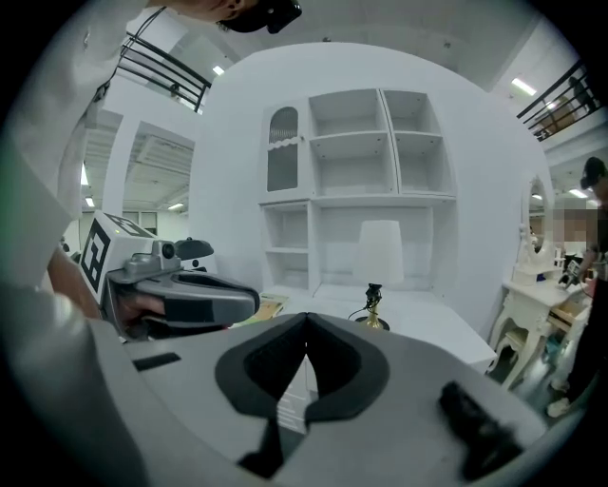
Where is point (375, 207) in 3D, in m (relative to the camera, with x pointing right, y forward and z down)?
(0.442, 0.836, -0.209)

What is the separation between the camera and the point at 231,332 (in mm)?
68

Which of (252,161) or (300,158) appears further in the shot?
(252,161)

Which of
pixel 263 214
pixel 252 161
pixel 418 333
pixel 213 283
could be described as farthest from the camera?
pixel 252 161

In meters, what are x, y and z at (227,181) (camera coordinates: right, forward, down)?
(-0.754, 1.232, -0.581)

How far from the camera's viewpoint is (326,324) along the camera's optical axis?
0.09 meters

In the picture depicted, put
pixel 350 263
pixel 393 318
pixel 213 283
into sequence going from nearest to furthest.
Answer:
pixel 213 283 < pixel 393 318 < pixel 350 263

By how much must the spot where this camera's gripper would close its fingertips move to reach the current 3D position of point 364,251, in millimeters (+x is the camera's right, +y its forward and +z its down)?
(181, 298, -22)

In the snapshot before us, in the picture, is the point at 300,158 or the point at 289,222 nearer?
the point at 300,158

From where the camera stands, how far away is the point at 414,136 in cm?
52.4

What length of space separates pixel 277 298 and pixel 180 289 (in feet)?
2.09

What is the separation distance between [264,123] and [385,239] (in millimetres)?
972

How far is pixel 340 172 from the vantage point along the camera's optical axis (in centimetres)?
88.0

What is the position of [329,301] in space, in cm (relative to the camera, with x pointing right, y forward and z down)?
(12.3, 70.5, 31.1)

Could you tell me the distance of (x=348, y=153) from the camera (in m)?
0.80

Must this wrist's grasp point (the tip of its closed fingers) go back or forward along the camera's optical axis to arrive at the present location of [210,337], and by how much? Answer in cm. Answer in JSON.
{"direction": "back", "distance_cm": 4.9}

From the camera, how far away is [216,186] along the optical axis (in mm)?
1297

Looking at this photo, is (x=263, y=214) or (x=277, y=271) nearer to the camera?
(x=263, y=214)

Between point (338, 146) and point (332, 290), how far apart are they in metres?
0.85

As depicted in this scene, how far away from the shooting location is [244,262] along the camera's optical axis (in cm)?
119.8

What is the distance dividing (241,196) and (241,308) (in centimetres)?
125.8

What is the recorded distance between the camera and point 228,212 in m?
1.24

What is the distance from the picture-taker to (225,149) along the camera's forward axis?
4.059 feet

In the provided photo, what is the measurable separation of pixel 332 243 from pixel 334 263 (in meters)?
0.14

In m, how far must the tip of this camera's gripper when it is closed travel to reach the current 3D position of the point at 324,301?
0.65

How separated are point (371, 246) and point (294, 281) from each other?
2.337 ft

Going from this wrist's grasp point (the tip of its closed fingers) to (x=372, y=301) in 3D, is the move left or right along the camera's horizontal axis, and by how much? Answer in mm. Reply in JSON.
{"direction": "right", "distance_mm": 232}
